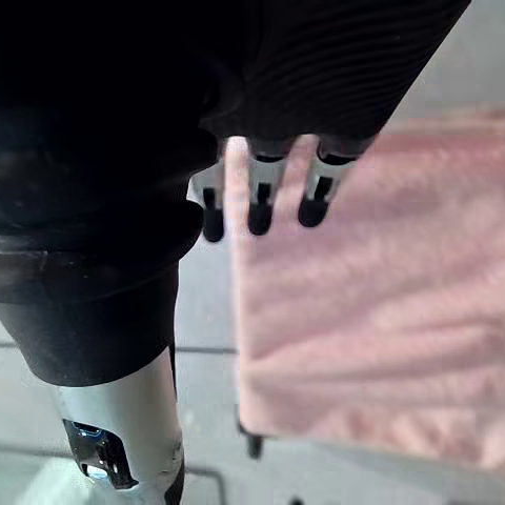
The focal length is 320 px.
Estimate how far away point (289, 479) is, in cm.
44.3
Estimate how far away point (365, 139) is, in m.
0.09
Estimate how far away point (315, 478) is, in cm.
43.0
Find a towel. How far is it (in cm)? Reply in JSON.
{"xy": [408, 305], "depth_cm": 25.6}
